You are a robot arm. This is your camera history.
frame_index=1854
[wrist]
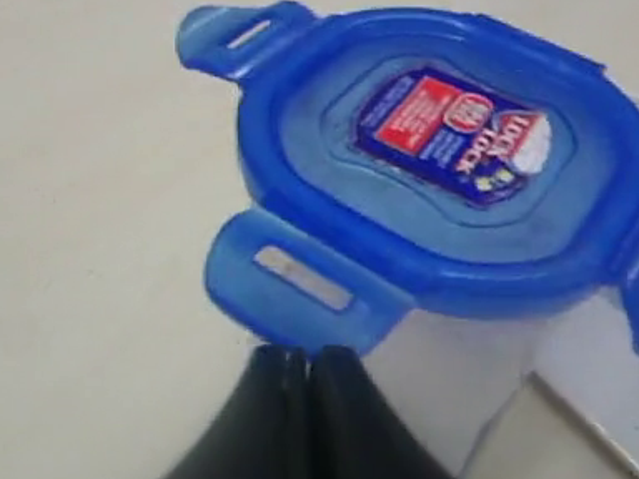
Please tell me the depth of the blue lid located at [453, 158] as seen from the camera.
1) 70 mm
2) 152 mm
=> 2)
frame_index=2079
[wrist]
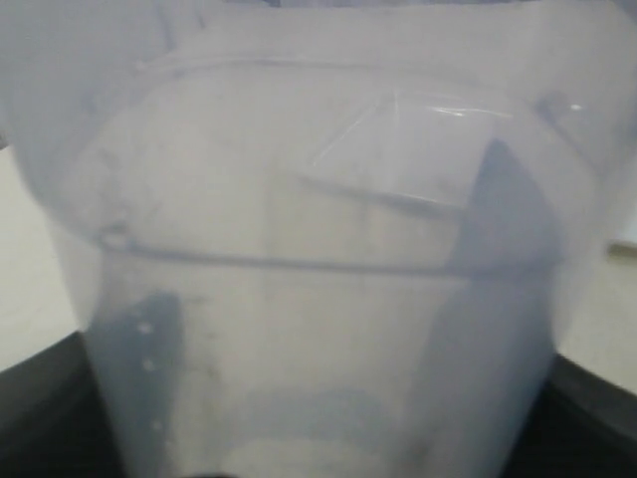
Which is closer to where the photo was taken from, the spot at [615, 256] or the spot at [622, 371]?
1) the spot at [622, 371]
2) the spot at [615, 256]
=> 1)
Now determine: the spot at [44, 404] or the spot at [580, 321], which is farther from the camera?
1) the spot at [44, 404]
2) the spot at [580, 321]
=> 2)
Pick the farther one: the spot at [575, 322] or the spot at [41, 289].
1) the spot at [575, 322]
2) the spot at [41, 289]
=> 2)
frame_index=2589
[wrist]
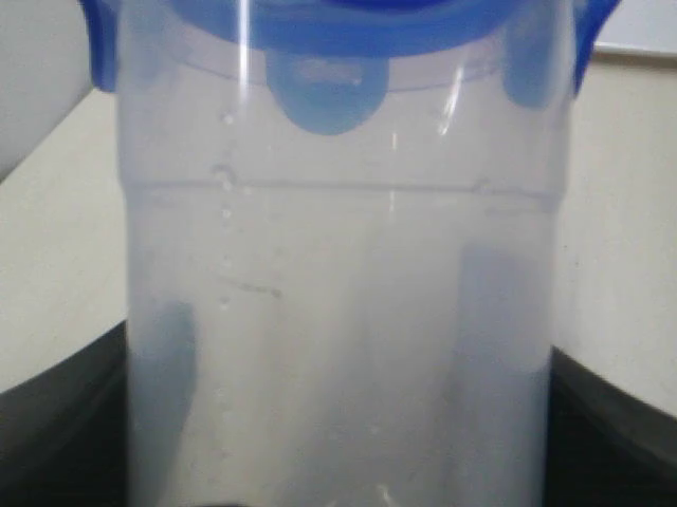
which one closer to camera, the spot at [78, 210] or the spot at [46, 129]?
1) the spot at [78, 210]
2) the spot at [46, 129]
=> 1)
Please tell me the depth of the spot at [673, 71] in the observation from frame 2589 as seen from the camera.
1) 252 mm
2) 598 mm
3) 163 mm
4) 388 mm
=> 1)
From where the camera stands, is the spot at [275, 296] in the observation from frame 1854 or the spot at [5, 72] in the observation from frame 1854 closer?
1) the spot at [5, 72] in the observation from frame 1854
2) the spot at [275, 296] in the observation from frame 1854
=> 2)
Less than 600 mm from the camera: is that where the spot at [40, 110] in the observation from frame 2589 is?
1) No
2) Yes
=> 2)
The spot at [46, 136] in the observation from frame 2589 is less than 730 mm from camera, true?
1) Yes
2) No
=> 1)
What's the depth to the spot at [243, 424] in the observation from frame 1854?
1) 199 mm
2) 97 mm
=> 2)
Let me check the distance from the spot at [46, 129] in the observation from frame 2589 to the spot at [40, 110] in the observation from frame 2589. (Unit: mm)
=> 15 mm
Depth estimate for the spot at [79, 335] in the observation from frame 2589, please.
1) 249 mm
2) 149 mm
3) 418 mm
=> 1)
